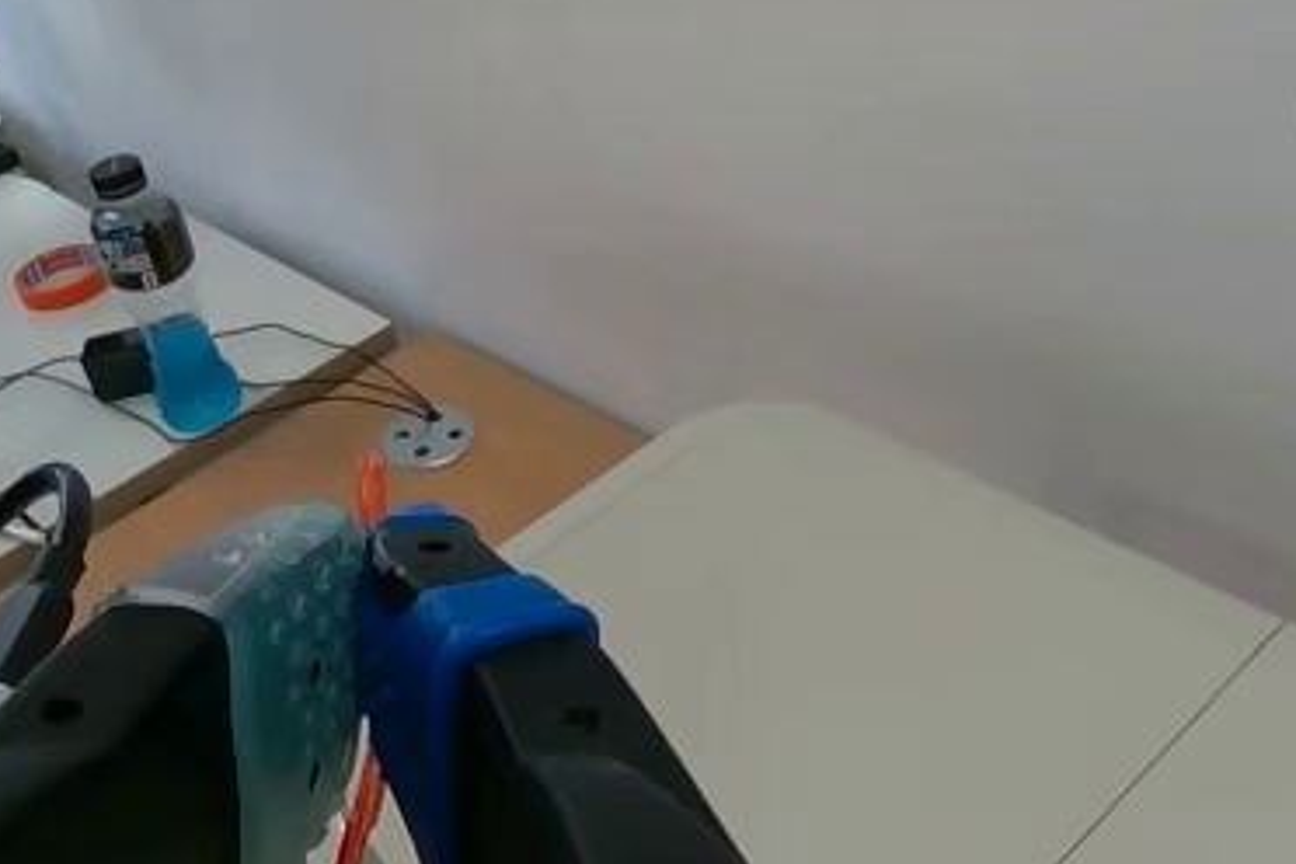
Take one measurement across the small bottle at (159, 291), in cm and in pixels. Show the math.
Physical span ≈ 22.7 cm
Opposite edges: (116, 160), (206, 431)
Span in pixels = √((206 − 116)² + (431 − 160)²) = 286 px
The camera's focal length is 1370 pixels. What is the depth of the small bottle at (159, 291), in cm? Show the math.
Distance from the camera = focal length × physical span ÷ span in pixels = 1370 × 22.7 ÷ 286 = 108.7 cm
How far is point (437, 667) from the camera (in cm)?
10.4
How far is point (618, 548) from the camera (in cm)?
60.8
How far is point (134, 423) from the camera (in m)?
1.124
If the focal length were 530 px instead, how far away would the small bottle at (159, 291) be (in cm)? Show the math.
Distance from the camera = focal length × physical span ÷ span in pixels = 530 × 22.7 ÷ 286 = 42.1 cm
